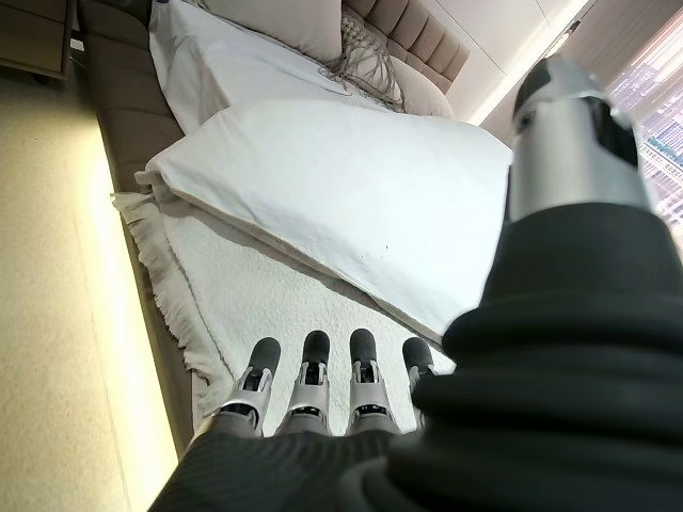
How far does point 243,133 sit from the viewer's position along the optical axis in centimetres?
59.2

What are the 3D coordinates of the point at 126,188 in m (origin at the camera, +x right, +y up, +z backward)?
(-0.444, 0.149, -0.679)

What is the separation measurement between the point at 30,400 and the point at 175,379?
1.030 feet

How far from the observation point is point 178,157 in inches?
22.06

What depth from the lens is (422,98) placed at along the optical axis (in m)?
1.76

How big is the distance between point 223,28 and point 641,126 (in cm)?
302.4

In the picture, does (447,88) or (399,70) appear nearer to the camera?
(399,70)

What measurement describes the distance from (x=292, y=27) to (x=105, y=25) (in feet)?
2.01

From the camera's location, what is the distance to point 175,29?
970 mm

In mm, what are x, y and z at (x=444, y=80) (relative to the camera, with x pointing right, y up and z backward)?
(694, 1224, -2252)

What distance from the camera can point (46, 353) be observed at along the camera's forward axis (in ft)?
1.96

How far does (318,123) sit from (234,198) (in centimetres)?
28.1

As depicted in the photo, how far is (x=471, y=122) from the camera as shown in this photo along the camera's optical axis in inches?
118.42

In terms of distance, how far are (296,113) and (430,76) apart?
184.7 centimetres

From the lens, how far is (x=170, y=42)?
0.97 metres

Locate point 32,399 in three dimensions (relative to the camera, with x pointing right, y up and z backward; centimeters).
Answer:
(-52.3, -23.5, -55.0)

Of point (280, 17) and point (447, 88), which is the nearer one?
point (280, 17)

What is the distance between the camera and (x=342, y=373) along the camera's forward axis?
1.331 ft

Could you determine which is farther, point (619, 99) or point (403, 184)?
point (619, 99)

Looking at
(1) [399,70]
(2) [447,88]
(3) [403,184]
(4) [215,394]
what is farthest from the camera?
(2) [447,88]

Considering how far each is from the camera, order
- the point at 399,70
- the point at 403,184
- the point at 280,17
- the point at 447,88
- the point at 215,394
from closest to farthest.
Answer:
the point at 215,394 → the point at 403,184 → the point at 280,17 → the point at 399,70 → the point at 447,88

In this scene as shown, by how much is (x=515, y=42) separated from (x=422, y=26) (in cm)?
114.8

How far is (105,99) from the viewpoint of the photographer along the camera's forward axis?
82.4 centimetres
